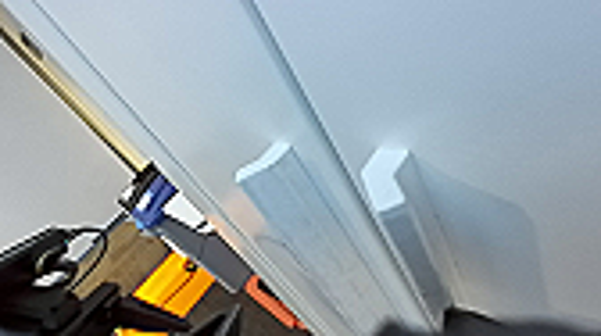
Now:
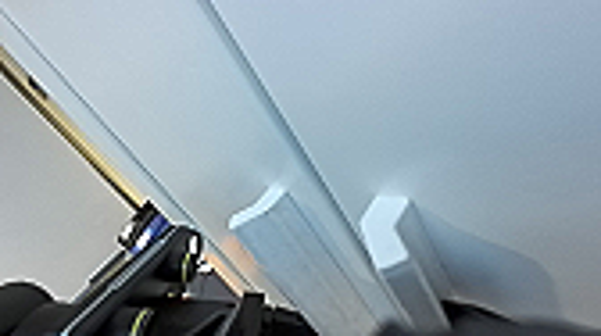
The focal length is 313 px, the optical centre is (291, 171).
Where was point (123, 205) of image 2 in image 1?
[123, 169]
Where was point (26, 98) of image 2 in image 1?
[23, 59]
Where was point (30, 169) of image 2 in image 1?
[27, 130]
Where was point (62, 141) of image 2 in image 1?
[58, 102]
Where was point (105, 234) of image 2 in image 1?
[105, 196]
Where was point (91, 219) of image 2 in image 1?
[90, 182]
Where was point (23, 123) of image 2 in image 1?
[17, 82]
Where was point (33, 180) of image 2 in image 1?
[31, 141]
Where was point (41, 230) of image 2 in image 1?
[41, 191]
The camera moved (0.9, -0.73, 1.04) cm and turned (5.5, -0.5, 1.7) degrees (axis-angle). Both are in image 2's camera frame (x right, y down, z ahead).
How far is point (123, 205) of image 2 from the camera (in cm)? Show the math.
Same point in image 1: (123, 169)
Lens distortion: small
Without the rotation = (123, 169) rotated by (-5.5, 0.5, -1.7) degrees = (126, 204)
Parallax in x = 126 - 123 = 3 px, too small to triangulate
Depth ≈ 195.4 cm
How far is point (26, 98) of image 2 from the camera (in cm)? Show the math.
Same point in image 1: (23, 59)
Lens distortion: small
Without the rotation = (23, 59) rotated by (-5.5, 0.5, -1.7) degrees = (32, 100)
Parallax in x = 32 - 26 = 6 px, too small to triangulate
Depth ≈ 169.1 cm
